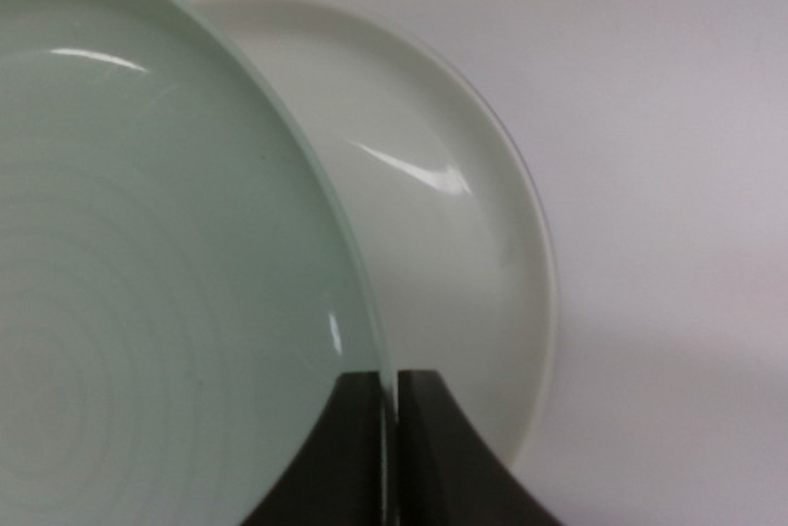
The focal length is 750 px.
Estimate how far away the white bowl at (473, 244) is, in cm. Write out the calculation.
Physical span ≈ 13.4 cm
Edges: (316, 3), (538, 407)
Apparent span = sqrt((538 - 316)^2 + (407 - 3)^2) = 461 px
Depth = focal length * physical span / apparent span = 750 * 13.4 / 461 = 21.8 cm
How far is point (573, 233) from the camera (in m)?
0.21
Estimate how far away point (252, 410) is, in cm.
17.4
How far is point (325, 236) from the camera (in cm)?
20.7
